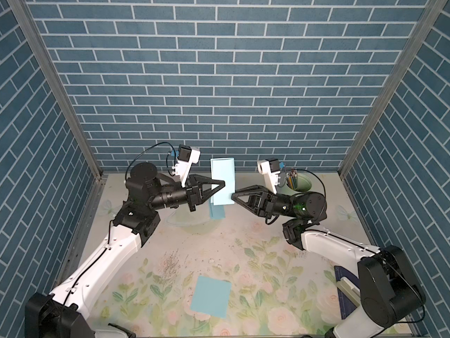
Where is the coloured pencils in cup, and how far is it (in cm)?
(291, 176), 98.1 cm
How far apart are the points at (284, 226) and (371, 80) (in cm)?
67.5
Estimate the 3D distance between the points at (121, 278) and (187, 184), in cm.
51.6
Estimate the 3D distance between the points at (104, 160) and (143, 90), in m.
0.438
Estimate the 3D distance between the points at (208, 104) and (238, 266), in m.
0.623
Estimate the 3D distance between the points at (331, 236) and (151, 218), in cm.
41.4
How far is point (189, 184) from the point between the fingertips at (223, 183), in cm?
10.0
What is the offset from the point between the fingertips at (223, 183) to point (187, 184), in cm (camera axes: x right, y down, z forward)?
-8.5, 0.5, -6.3
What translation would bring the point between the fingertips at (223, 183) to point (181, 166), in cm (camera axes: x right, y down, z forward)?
-10.0, -3.8, -5.4
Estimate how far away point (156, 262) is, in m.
0.940
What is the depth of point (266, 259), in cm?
95.2
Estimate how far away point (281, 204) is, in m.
0.662
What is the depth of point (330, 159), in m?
1.224
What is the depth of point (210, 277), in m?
0.910
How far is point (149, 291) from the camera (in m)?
0.875
